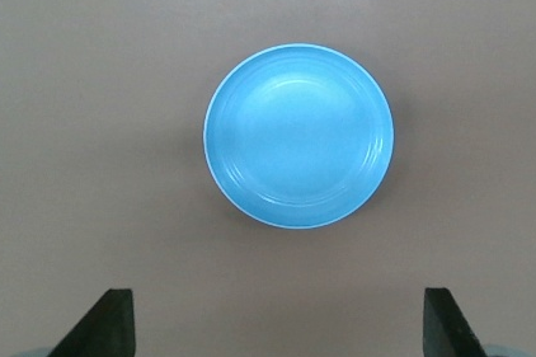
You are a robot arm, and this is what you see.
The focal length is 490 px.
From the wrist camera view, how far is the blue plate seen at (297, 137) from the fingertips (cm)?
~37.0cm.
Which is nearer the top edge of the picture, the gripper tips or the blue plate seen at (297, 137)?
The blue plate seen at (297, 137).
